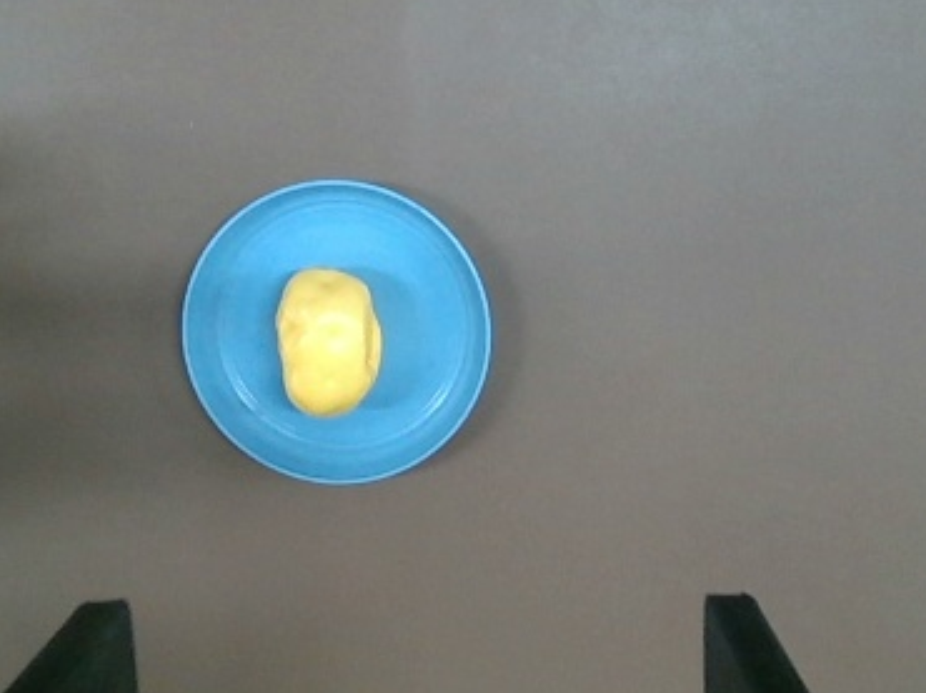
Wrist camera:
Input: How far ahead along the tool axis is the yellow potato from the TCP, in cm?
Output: It's 42.0 cm.
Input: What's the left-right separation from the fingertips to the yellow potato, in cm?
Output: About 7.7 cm left, I think.
